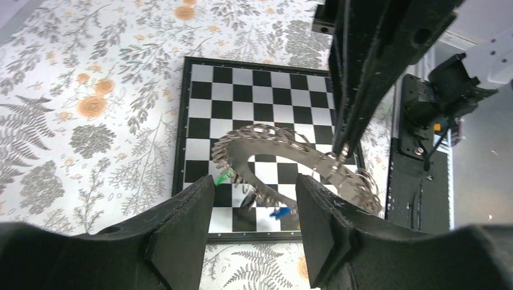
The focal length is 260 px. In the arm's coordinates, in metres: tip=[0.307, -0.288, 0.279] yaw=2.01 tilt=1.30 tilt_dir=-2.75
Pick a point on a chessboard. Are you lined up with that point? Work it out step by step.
Chessboard: at (239, 95)
Spot straight below the gripper: (226, 230)
Gap right in the image ≈ 0.011 m
Gap up in the image ≈ 0.227 m
Image right, in the arm's axes = (cos(yaw), sin(yaw)) = (cos(2.01), sin(2.01)) = (-0.425, 0.905)
Image up, in the arm's axes = (-sin(yaw), cos(yaw)) = (-0.905, -0.425)
Move = gap right × image right + gap up × image up = 0.011 × (-0.425, 0.905) + 0.227 × (-0.905, -0.425) = (-0.210, -0.087) m
New position = tip + move = (0.307, -0.288) + (-0.210, -0.087) = (0.097, -0.375) m
Length of the move = √((-0.210)² + (-0.087)²) = 0.227 m
Lined up (within 0.02 m)? 0.227 ≥ 0.02, so no
